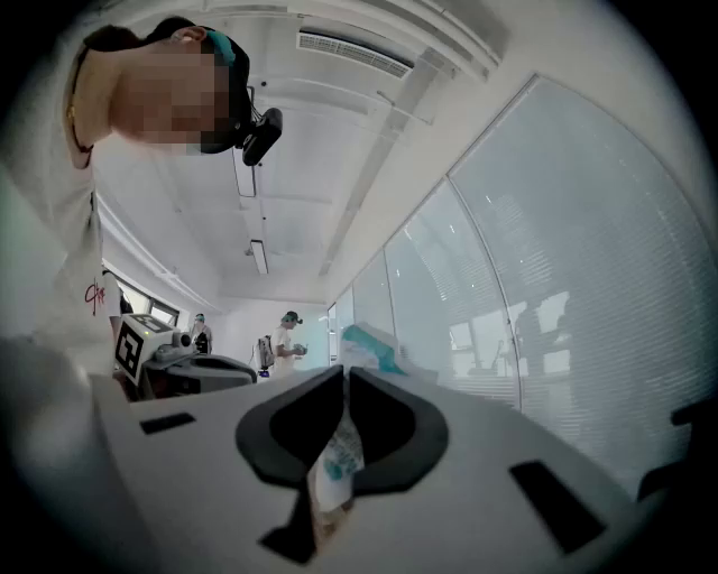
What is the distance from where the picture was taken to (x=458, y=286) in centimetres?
107.9

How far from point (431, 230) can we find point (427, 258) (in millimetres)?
249

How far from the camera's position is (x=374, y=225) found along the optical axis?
237.4cm

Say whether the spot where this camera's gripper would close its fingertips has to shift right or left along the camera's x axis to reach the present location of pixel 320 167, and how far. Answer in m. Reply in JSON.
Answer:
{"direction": "left", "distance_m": 0.446}

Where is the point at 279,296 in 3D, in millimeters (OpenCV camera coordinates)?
(-2000, 287, 4483)

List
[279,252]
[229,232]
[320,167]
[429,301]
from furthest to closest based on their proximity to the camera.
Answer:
[279,252] → [229,232] → [320,167] → [429,301]

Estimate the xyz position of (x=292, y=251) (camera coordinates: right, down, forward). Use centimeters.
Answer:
(-141.2, -81.7, 383.5)

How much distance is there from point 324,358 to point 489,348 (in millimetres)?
4032

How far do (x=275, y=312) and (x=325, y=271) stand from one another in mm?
1828

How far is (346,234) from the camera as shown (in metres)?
3.59

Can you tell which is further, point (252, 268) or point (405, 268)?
point (252, 268)

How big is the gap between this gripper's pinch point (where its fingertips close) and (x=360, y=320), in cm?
253.6

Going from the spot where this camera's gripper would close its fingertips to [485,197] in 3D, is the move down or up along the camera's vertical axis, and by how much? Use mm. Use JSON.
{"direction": "up", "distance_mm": 635}

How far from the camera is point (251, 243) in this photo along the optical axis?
253.3 cm

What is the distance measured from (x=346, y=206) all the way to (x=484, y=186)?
7.684 feet

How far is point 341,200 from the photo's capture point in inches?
105.30

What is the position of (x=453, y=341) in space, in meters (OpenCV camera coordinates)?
(0.721, 0.392, 1.064)

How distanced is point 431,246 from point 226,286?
4.93 metres

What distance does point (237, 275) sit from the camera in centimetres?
424.6

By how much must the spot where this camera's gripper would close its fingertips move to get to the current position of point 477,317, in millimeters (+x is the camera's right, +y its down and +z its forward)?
(798, 147, 812)

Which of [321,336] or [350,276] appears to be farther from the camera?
[321,336]

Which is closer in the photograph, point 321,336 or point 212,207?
point 212,207

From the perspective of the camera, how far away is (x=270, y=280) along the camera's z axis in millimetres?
4542

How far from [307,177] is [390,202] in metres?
1.31

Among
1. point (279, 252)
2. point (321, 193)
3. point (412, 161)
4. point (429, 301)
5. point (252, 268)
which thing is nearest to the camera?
point (429, 301)

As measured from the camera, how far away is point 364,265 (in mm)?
2611

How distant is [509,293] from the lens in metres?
0.73
